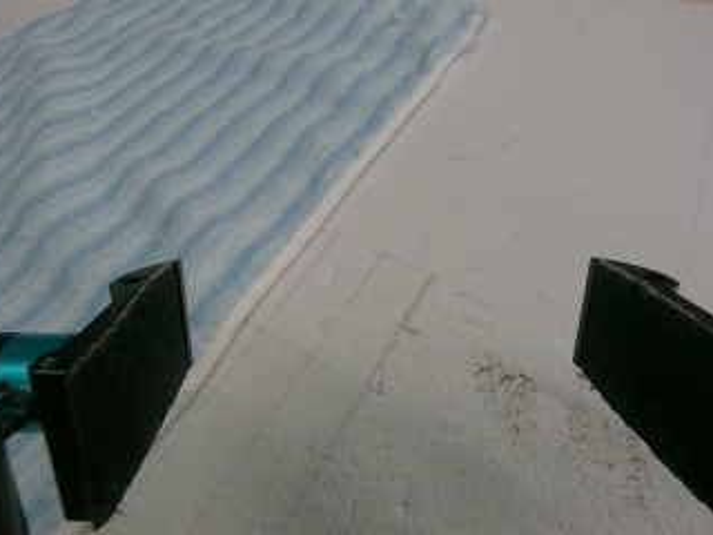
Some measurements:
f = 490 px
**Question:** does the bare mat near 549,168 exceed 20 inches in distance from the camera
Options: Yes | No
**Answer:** No

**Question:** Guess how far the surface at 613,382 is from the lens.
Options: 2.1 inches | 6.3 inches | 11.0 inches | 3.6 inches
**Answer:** 3.6 inches

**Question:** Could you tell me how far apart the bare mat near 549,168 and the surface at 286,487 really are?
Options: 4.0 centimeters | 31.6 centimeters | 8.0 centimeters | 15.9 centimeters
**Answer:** 15.9 centimeters

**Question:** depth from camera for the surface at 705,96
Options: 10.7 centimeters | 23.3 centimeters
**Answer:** 23.3 centimeters

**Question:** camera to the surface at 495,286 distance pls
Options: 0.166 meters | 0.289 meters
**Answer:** 0.166 meters

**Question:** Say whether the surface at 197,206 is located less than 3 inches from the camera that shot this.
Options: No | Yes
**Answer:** No

